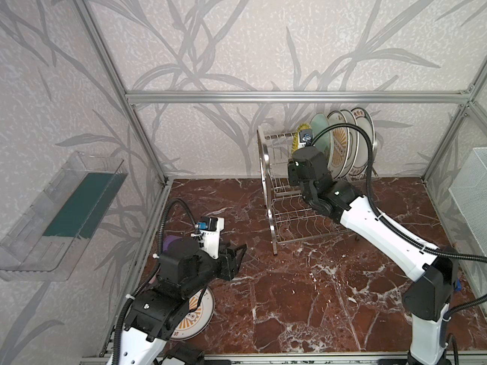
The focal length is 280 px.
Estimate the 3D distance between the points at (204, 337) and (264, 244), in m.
0.363
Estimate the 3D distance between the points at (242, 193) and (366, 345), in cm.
72.4
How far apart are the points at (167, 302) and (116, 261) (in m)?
0.584
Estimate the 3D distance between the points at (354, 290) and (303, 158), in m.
0.542
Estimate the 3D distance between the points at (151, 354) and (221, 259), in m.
0.213
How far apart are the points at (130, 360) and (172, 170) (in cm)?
94.1
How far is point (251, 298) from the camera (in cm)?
89.4
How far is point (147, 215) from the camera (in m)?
1.170
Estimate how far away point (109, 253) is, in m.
0.911
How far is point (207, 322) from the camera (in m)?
0.830
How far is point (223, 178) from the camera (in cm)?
124.1
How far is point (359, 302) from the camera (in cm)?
88.6
